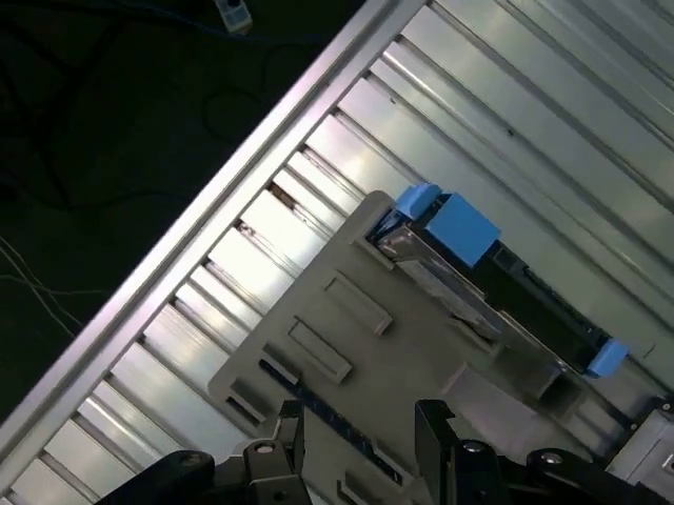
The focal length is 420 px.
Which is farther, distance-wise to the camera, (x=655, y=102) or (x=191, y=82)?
(x=191, y=82)

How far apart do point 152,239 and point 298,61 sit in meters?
0.63

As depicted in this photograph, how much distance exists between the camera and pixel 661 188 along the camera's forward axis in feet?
1.08

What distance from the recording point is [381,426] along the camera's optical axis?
1.044 ft

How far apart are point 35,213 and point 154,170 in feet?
1.14

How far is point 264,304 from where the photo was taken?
0.33 meters

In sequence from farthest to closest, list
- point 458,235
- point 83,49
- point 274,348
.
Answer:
1. point 83,49
2. point 274,348
3. point 458,235

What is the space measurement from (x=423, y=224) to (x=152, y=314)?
0.798 feet

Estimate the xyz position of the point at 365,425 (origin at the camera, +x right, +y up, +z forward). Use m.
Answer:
(0.024, -0.129, 0.318)

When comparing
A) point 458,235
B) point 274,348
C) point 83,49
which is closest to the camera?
point 458,235

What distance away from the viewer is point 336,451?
318 millimetres

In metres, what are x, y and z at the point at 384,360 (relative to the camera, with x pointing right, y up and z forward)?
(0.038, -0.079, 0.318)

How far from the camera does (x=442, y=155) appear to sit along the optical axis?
1.092ft

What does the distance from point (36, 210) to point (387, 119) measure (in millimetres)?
1178

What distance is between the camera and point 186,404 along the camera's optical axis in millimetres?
325

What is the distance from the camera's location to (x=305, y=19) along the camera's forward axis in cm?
115.6

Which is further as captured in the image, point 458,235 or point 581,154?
point 581,154

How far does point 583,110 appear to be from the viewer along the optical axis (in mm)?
333

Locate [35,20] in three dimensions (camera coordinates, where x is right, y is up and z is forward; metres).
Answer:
(-0.817, 0.647, 1.131)

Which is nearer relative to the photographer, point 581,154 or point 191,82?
point 581,154

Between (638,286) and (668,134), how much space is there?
0.12 metres

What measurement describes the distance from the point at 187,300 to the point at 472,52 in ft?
0.99

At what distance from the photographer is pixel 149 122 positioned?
114.2 cm
